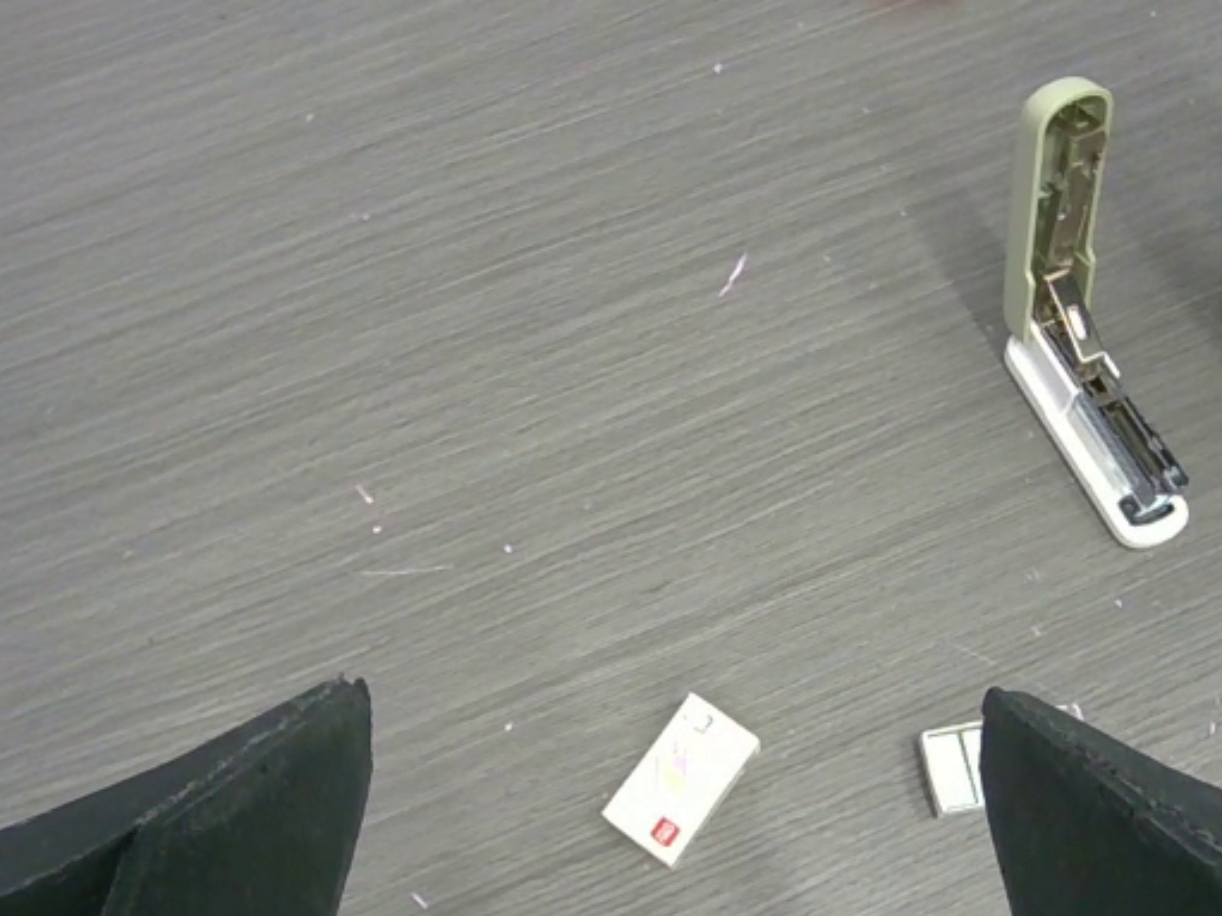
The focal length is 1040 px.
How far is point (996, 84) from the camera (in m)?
0.491
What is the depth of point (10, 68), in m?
0.526
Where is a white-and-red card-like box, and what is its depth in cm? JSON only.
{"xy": [694, 764], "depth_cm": 36.7}
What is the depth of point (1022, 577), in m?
0.403
